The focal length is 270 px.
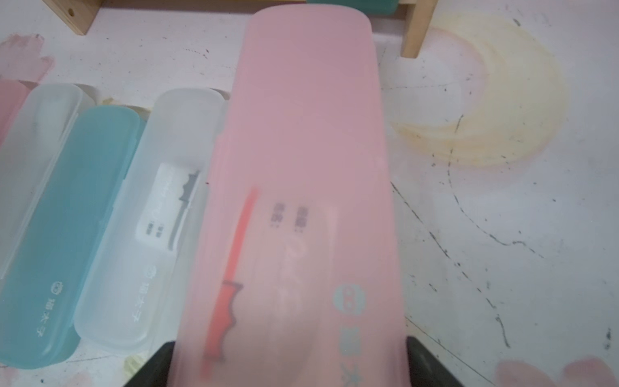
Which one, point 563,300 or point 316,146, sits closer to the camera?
point 316,146

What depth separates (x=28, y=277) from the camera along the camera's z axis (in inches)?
8.02

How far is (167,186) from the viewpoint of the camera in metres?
0.224

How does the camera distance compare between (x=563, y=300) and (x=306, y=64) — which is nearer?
(x=306, y=64)

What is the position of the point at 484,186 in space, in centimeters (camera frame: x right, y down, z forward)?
(13.4, -0.5, 22.5)

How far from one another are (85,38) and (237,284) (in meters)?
0.396

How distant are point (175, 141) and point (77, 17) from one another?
22.4 cm

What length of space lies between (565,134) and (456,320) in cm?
16.4

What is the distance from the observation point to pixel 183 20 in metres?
0.311

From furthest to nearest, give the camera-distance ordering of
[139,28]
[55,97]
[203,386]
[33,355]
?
[139,28] → [55,97] → [33,355] → [203,386]

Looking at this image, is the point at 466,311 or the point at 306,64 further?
the point at 466,311

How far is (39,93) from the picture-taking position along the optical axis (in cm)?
26.9

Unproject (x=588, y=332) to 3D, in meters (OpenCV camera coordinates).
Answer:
(0.177, 0.083, 0.189)

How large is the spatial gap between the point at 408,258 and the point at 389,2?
0.168 m

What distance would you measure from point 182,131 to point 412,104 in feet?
0.692

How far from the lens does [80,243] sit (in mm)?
212

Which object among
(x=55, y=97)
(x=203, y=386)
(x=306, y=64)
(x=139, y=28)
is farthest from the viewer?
(x=139, y=28)

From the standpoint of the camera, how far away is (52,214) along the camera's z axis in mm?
222

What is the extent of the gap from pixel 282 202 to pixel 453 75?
0.230 m

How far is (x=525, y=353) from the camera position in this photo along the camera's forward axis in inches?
7.35

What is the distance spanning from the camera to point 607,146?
229 mm

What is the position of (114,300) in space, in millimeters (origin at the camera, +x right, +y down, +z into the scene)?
(-150, 76, 194)

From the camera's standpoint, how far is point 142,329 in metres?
0.186
